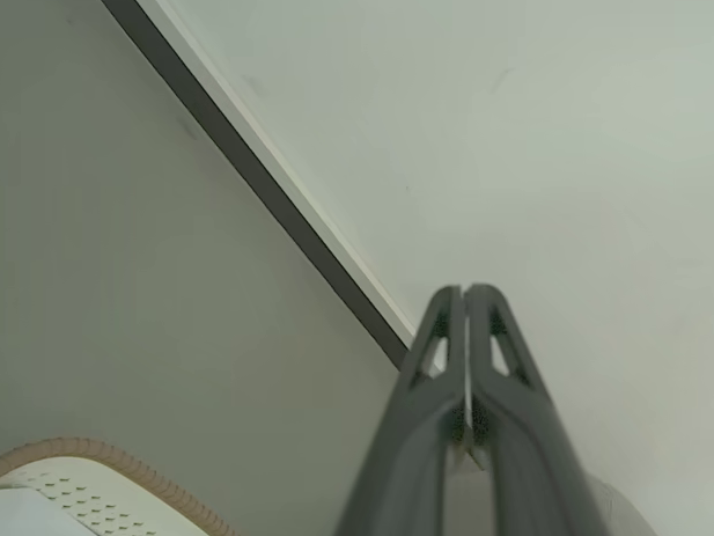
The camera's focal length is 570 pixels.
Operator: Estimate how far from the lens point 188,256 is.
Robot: The distance between the camera and point 188,256 comes out to 69.3 centimetres.
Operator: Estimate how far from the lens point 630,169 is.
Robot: The distance between the camera and point 630,169 comes out to 62.4 centimetres.
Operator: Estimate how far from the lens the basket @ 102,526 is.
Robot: The distance between the camera and the basket @ 102,526 comes out to 44.2 centimetres.
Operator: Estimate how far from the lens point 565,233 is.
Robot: The distance between the camera and point 565,233 comes out to 70.2 centimetres.
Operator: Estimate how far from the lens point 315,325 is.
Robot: The distance between the camera and point 315,325 comes out to 82.6 centimetres.
